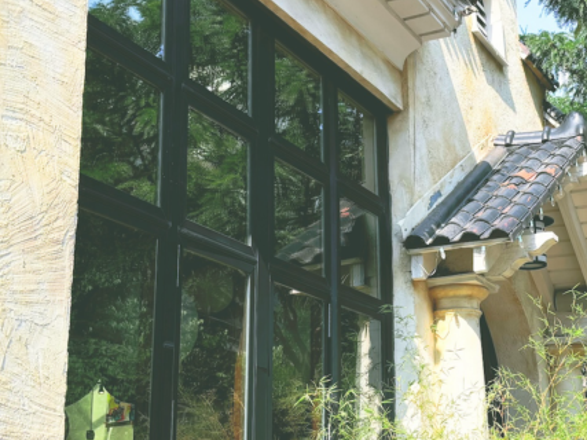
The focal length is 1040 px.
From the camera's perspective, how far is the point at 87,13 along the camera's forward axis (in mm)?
5115

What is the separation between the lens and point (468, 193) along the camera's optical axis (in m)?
9.46

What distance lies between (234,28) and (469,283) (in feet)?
9.75

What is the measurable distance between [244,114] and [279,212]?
70cm

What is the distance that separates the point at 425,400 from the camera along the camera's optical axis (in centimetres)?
704

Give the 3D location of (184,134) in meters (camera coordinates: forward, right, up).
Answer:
(5.98, -0.60, 0.48)

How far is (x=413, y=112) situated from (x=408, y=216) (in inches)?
38.8

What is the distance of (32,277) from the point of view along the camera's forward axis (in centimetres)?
439

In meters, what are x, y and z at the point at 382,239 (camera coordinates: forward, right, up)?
(8.32, 0.72, -0.16)

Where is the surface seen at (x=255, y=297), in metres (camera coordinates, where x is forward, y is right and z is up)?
(6.43, -0.23, -0.48)

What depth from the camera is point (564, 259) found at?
36.9ft

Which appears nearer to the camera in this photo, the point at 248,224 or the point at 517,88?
the point at 248,224

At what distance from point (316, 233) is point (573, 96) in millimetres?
7991

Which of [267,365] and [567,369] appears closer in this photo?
[267,365]

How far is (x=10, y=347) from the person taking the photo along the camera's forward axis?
166 inches

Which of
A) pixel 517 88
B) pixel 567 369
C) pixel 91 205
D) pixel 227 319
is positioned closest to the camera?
pixel 91 205

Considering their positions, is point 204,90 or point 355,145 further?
point 355,145

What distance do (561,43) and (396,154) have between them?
588 centimetres

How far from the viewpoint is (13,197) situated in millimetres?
4372

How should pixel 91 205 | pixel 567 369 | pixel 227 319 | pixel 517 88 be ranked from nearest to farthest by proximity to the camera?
pixel 91 205, pixel 227 319, pixel 567 369, pixel 517 88

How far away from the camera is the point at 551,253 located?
1118 centimetres

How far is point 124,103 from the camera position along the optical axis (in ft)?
18.2

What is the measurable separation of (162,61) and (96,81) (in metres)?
0.65
